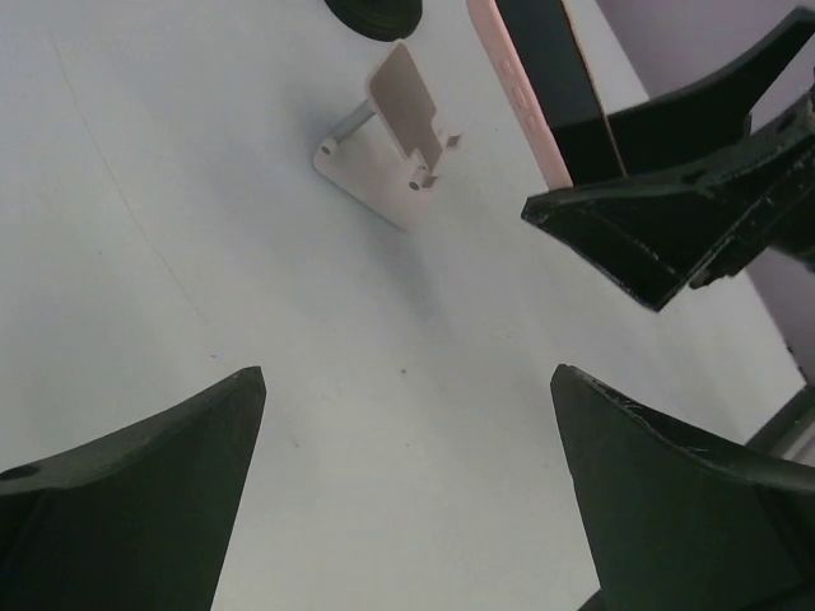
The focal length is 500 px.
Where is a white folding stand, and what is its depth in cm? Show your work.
Position in the image: (386, 166)
Edges: (358, 199), (431, 98)
Apparent size = √((431 − 358)² + (199 − 98)²) = 125 px
Actual size ≈ 10.8 cm
Distance = focal length × actual size ÷ apparent size = 500 × 10.8 ÷ 125 = 43.2 cm
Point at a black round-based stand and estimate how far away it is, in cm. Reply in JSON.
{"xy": [380, 19], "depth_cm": 50.5}
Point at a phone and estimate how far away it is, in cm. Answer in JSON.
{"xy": [527, 37], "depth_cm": 20.8}
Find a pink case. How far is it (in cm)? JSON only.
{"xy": [485, 19], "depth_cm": 20.1}
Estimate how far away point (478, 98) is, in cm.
54.7
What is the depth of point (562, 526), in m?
0.440
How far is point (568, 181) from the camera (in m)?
0.236
